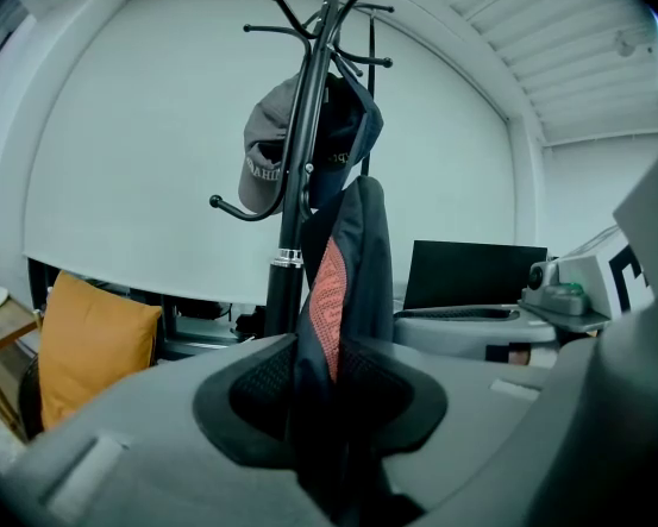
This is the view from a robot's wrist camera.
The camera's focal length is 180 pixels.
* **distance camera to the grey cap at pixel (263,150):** 236 mm.
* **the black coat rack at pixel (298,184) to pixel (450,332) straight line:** 219 mm.
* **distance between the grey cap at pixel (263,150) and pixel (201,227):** 413 mm.
